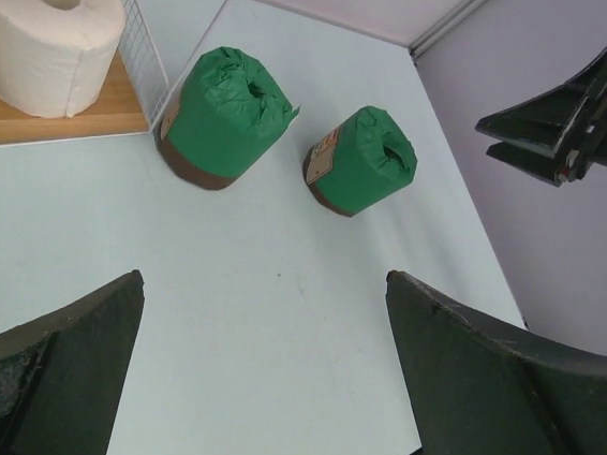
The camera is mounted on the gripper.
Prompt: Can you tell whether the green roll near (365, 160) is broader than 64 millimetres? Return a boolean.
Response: true

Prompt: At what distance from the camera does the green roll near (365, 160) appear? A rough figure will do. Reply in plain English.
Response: 506 millimetres, roughly.

